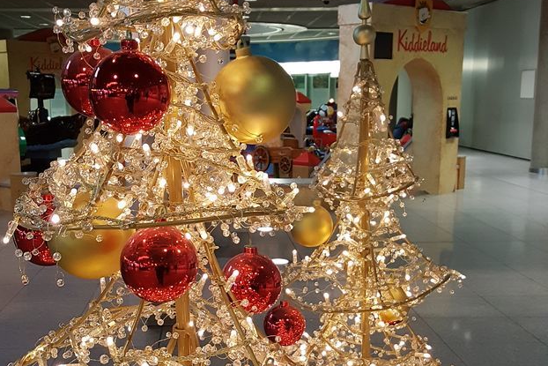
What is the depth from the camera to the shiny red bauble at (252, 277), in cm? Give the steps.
Edge pixels: (233, 257), (272, 306)
Real size across the view ≈ 13.1 cm
Size in pixels = √((272 − 233)² + (306 − 257)²) = 63 px
Focal length ≈ 780 px
Distance = focal length × real size / size in pixels = 780 × 13.1 / 63 = 162.2 cm
